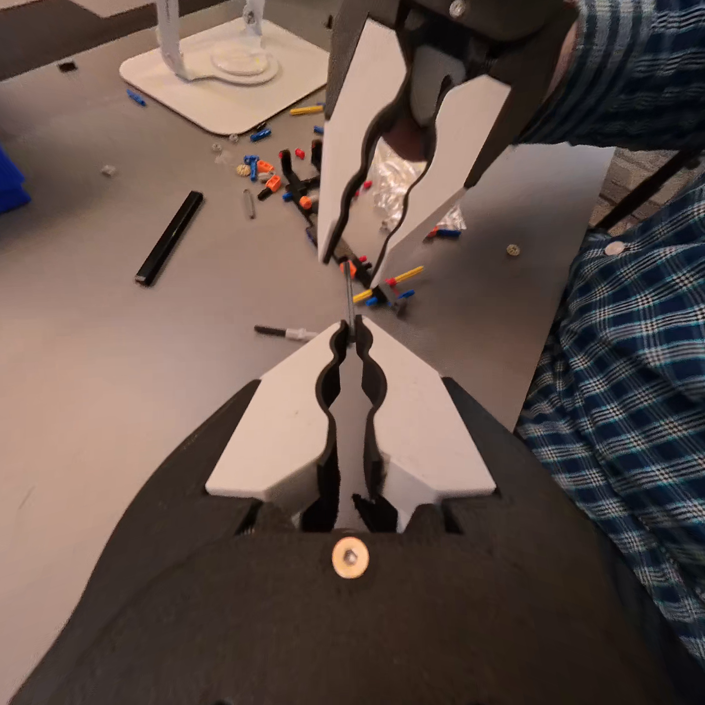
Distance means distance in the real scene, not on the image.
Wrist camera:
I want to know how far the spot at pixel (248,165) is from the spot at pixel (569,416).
approx. 363 mm
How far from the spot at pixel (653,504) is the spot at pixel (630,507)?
approx. 33 mm
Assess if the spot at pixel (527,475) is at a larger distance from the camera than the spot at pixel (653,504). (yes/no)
no
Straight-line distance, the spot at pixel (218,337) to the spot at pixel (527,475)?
approx. 206 mm
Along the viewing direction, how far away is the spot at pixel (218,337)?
approx. 216 mm
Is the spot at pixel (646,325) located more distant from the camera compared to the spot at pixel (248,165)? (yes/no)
no
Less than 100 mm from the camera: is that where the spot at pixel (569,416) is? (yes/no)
no
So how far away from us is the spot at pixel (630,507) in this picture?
approx. 199 mm
